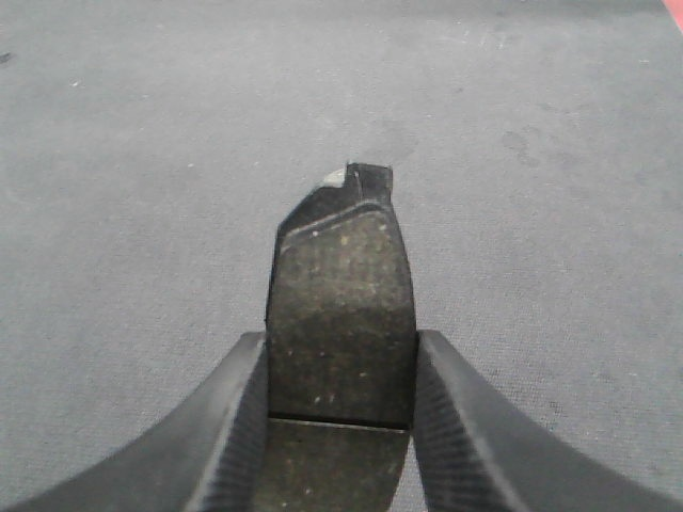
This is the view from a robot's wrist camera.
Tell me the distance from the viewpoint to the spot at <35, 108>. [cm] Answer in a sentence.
The camera sees the spot at <35, 108> at a depth of 50.8 cm.

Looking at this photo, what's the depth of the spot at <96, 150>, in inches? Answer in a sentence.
The camera is separated from the spot at <96, 150> by 18.3 in.

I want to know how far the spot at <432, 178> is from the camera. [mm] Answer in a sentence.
The range from the camera to the spot at <432, 178> is 430 mm.

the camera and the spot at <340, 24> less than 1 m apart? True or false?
true

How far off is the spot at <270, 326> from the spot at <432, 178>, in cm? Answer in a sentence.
The real-world distance between the spot at <432, 178> and the spot at <270, 326> is approximately 33.1 cm.

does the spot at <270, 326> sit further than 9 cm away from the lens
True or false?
true

